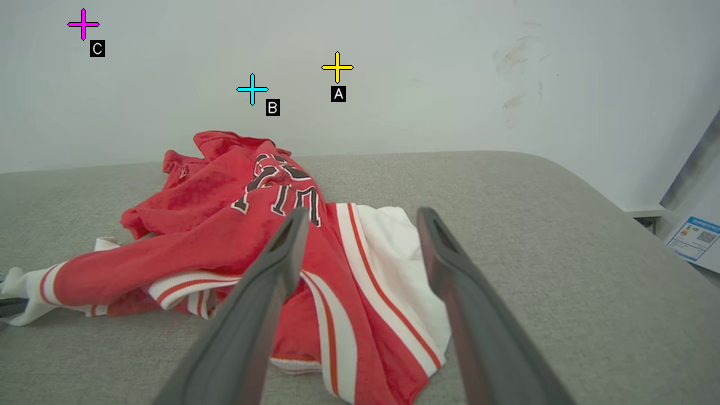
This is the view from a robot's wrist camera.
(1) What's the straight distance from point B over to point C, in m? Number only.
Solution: 0.313
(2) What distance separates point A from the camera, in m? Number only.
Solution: 0.523
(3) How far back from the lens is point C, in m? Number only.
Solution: 0.464
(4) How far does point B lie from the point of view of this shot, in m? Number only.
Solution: 0.538
